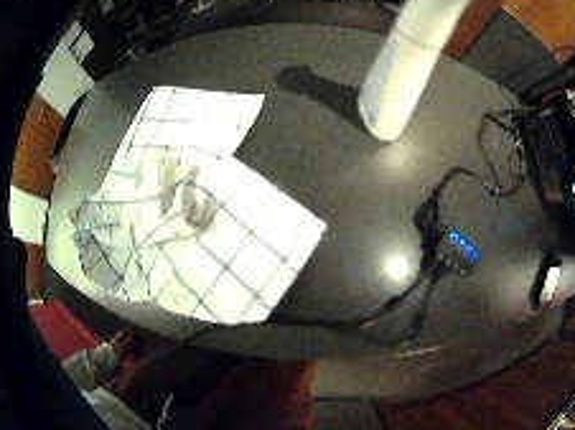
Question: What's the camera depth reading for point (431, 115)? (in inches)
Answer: 11.5 inches

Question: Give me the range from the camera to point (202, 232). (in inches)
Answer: 11.0 inches

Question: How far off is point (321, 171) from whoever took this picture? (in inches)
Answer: 11.5 inches

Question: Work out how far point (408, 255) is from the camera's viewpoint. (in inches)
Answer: 10.3 inches

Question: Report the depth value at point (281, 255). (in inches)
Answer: 10.6 inches

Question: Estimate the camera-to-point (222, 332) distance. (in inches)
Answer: 10.4 inches

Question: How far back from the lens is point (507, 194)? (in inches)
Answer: 9.8 inches

